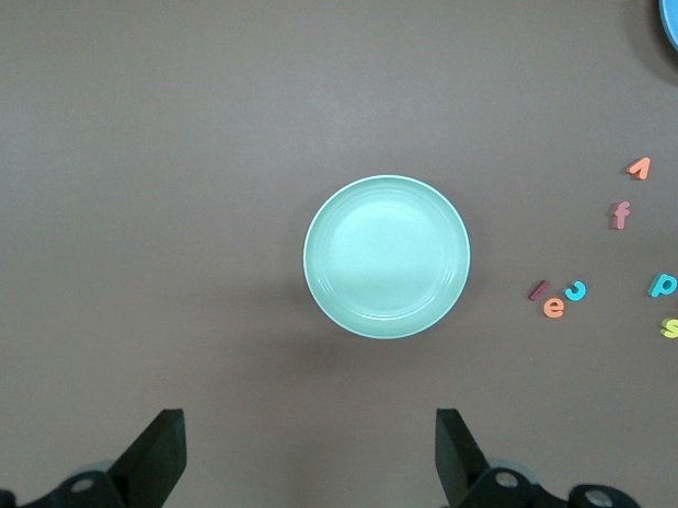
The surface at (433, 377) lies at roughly 55.0 cm from the camera.
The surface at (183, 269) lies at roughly 53.5 cm from the camera.
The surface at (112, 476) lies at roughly 11.2 cm from the camera.
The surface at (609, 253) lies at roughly 52.1 cm from the camera.
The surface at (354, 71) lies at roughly 49.5 cm from the camera.
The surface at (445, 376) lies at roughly 55.0 cm from the camera.
